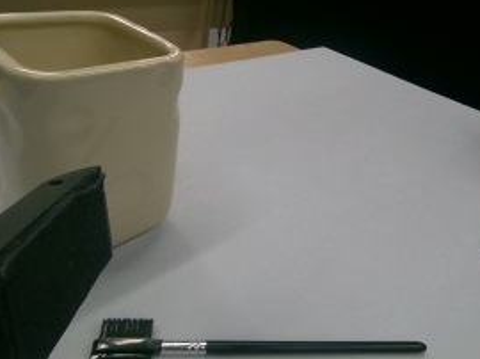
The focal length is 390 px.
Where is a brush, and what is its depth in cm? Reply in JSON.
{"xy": [125, 345], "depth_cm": 17.2}
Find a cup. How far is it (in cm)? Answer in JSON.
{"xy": [75, 73], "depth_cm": 14.8}
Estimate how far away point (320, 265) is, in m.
0.24
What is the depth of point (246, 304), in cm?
20.7
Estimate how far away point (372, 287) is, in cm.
23.4
